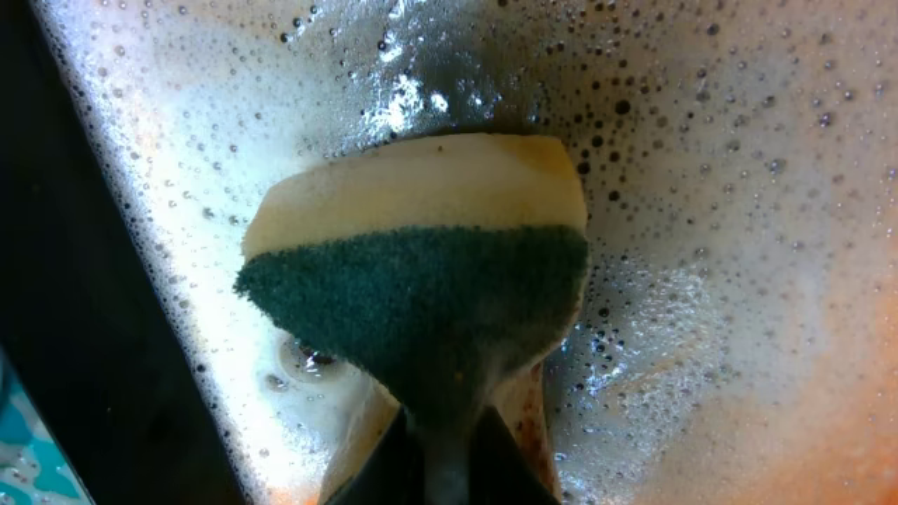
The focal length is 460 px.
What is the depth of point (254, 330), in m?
0.111
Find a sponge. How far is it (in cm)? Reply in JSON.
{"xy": [416, 251], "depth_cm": 6.9}
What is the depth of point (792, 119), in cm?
8.0
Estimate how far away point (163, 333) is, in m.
0.107
